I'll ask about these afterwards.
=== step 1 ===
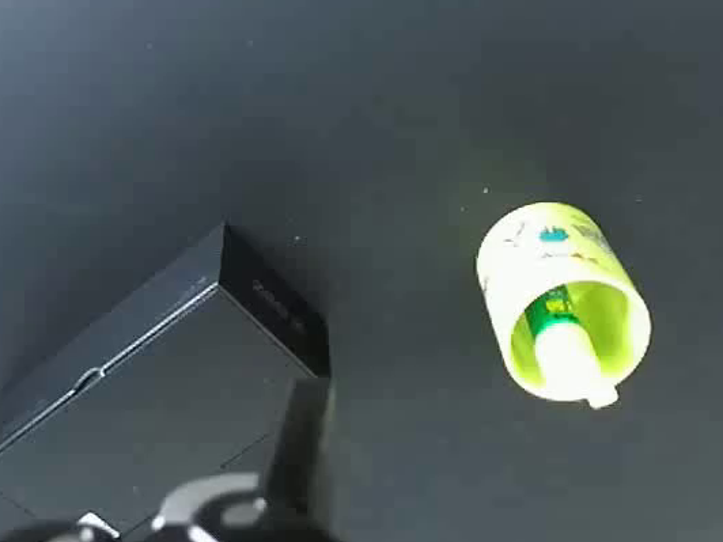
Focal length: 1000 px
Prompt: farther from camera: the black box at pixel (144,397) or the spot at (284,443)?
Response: It's the black box at pixel (144,397).

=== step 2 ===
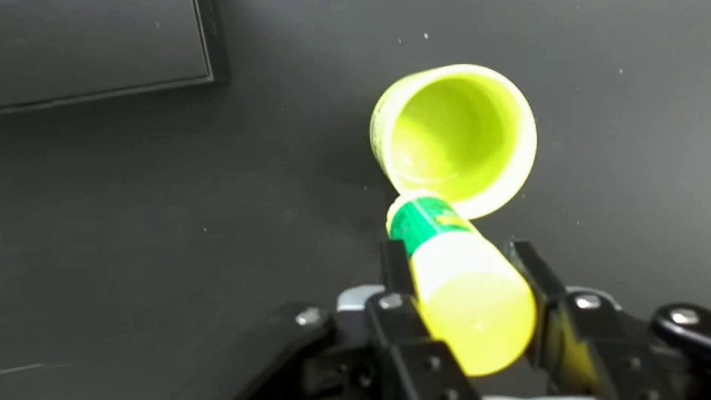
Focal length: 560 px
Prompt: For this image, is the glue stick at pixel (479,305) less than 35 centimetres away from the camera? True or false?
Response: True.

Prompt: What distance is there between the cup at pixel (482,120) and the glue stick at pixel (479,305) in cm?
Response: Best guess: 26.9 centimetres.

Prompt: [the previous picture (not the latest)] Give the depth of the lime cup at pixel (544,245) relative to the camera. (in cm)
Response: Roughly 58.5 centimetres from the viewpoint.

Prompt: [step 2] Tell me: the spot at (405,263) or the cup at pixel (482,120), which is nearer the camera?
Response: It's the spot at (405,263).

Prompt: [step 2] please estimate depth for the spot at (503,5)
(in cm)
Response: 39.6 centimetres from the camera.

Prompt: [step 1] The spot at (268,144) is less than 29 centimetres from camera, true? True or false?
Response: False.

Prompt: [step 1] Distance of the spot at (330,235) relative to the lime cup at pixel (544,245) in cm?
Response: They're about 13.5 centimetres apart.

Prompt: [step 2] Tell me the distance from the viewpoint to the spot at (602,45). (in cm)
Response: About 40.7 centimetres.

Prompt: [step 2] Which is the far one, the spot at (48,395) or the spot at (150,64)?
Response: Probably the spot at (48,395).

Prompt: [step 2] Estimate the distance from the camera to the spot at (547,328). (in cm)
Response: It's roughly 13.5 centimetres from the lens.

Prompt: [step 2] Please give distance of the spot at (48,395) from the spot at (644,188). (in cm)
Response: Looks like 48.4 centimetres.

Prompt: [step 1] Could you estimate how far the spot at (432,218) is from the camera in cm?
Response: Close to 62.9 centimetres.

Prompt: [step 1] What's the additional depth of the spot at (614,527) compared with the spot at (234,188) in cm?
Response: 17.1 centimetres farther.

